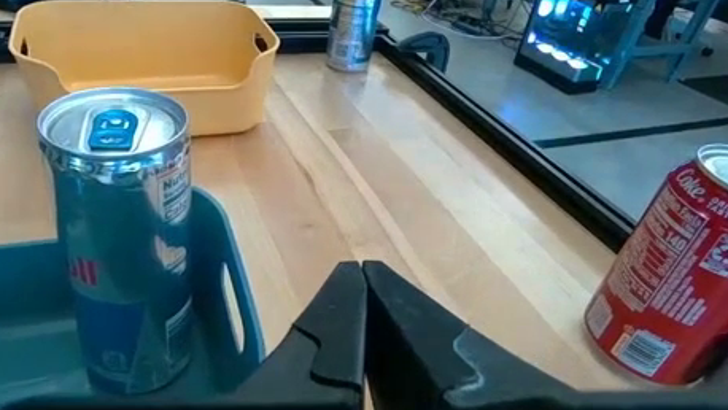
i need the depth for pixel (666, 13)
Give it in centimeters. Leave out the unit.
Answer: 336.9
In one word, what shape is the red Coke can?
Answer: Cylinder
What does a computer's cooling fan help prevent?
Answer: Overheating
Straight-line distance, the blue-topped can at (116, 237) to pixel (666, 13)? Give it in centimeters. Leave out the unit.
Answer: 393.3
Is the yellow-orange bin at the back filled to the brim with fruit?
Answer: No
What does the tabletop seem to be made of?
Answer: Light-coloured wood
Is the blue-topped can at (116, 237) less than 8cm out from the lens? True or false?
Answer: False
